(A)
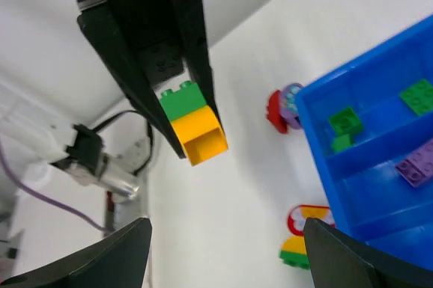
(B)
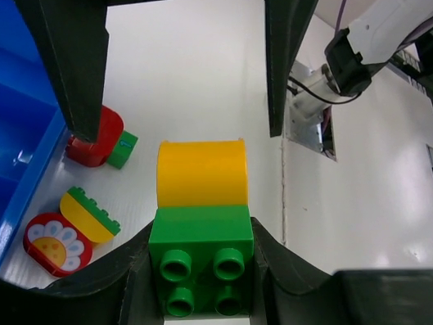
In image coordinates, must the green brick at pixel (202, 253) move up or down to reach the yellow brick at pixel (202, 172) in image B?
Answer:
up
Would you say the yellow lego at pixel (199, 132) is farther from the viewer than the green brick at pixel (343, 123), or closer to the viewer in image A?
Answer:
closer
